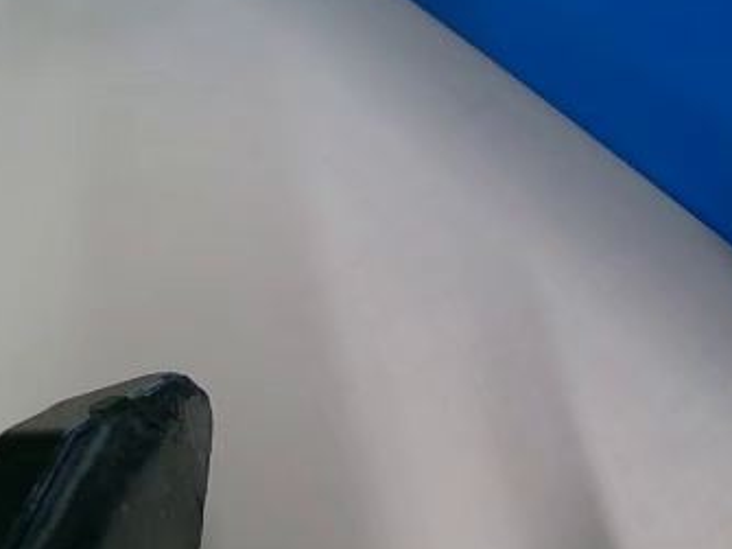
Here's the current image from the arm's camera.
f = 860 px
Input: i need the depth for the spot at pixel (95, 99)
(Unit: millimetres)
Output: Roughly 242 millimetres from the viewpoint.
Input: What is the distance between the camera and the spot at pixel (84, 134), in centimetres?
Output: Maybe 23.4 centimetres.
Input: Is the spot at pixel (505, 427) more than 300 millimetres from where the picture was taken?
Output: nope
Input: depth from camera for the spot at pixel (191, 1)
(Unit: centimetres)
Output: The camera is 26.4 centimetres from the spot at pixel (191, 1).
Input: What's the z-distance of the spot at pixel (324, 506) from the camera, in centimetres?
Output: It's 17.1 centimetres away.
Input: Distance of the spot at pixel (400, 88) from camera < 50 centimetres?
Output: yep
